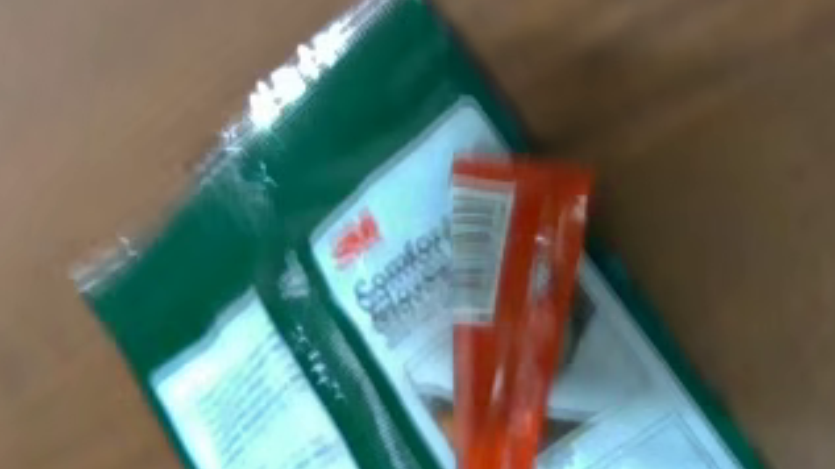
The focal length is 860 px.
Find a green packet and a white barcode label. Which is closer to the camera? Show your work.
Green packet: at (269, 301), depth: about 24.2 cm
White barcode label: at (480, 220), depth: about 21.3 cm
Compare the depths: 21.3 < 24.2
Closer: white barcode label
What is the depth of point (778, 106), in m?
0.198
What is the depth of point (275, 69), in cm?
26.1
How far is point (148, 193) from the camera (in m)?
0.278
